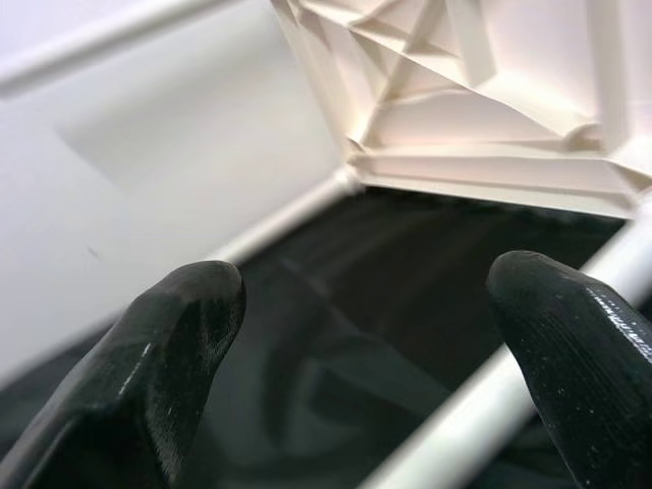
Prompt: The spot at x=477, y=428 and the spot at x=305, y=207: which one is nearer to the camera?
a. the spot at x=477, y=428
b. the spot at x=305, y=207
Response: a

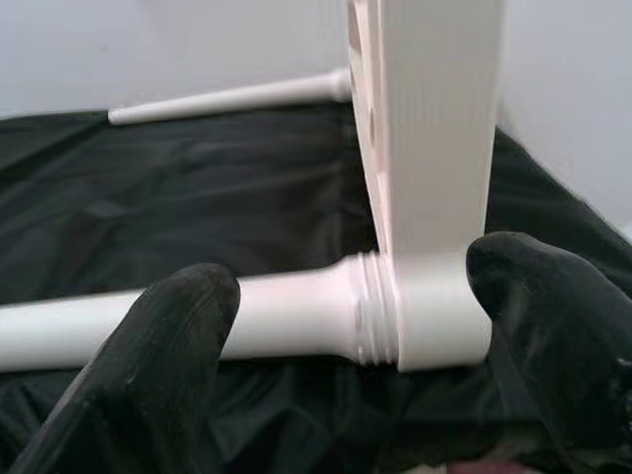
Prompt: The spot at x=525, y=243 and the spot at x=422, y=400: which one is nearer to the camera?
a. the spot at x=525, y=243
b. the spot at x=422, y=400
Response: a

